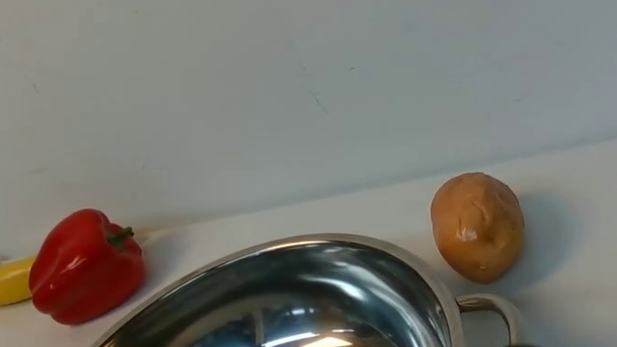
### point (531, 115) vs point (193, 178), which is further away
That's point (193, 178).

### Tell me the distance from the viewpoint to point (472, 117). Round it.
Point (472, 117) sits about 26 inches away.

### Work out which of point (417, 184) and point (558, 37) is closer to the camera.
Point (558, 37) is closest.

